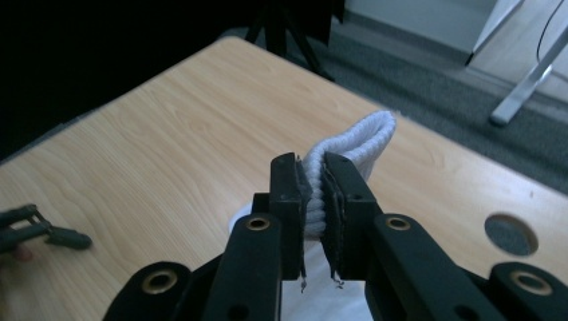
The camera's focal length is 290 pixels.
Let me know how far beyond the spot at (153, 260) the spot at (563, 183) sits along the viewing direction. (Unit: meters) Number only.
0.714
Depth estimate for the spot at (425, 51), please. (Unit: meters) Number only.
1.539
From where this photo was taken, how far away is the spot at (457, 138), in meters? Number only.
1.179
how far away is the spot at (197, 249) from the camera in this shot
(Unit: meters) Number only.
0.318
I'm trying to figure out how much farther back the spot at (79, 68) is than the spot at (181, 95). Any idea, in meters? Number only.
0.405
